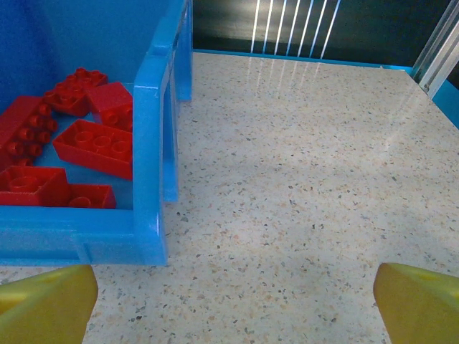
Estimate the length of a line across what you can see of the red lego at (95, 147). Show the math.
True span: about 3.5 cm
Endpoints: (90, 168), (102, 125)
Span in pixels = sqrt((102 - 90)^2 + (168 - 125)^2) = 45 px
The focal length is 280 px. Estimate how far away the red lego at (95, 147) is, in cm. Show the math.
Depth = focal length * true span / span in pixels = 280 * 3.5 / 45 = 21.8 cm
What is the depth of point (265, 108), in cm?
31.0
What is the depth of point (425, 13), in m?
0.397
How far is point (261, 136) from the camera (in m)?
0.276
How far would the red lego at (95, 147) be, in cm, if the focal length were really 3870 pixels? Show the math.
Depth = focal length * true span / span in pixels = 3870 * 3.5 / 45 = 301.0 cm
